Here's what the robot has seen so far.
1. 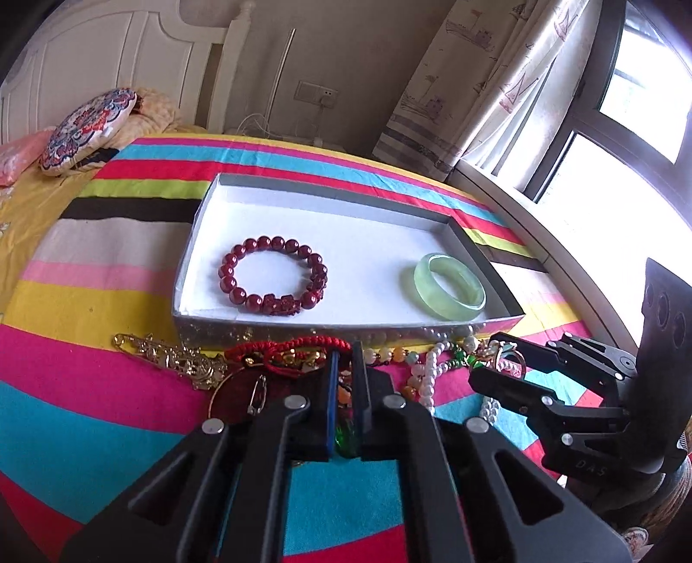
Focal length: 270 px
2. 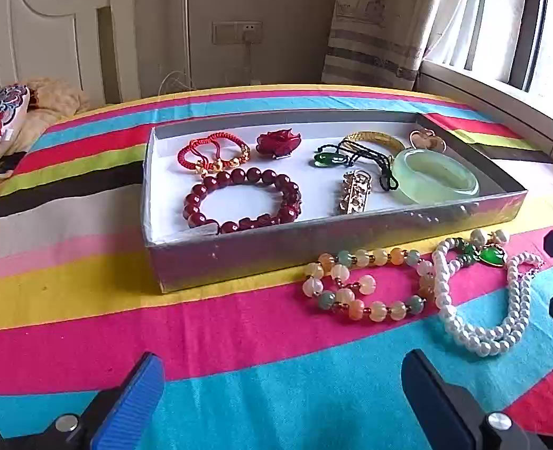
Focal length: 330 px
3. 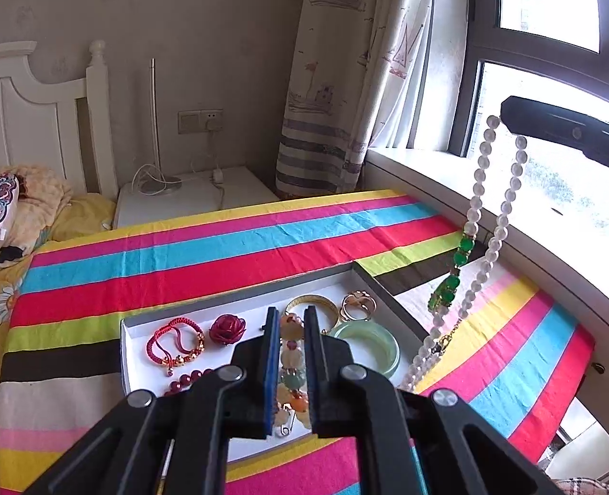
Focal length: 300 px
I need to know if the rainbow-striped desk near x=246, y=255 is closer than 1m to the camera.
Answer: Yes.
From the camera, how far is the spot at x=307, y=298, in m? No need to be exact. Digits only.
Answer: 0.35
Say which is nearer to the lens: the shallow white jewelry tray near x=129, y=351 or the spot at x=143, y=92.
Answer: shallow white jewelry tray near x=129, y=351
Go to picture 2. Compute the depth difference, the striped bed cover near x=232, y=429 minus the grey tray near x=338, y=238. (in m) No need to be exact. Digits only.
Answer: -0.07
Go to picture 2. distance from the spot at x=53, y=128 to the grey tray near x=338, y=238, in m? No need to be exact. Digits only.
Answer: 0.46
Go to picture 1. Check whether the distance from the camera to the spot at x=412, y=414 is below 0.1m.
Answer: Yes.
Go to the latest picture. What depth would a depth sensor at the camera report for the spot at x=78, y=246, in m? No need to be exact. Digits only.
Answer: 0.39
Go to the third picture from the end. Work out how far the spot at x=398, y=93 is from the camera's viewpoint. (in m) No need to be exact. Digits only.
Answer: 0.93
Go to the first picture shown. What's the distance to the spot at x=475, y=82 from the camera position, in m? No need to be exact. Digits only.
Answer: 0.59
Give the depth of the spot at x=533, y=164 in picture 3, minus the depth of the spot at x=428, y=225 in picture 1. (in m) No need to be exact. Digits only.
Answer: 0.41
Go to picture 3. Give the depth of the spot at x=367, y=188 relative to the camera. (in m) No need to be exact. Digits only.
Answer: 0.83
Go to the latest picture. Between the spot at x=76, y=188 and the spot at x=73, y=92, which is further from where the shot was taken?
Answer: spot at x=76, y=188
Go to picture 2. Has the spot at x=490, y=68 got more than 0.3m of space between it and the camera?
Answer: Yes.
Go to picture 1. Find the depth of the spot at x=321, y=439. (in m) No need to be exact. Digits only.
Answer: 0.07
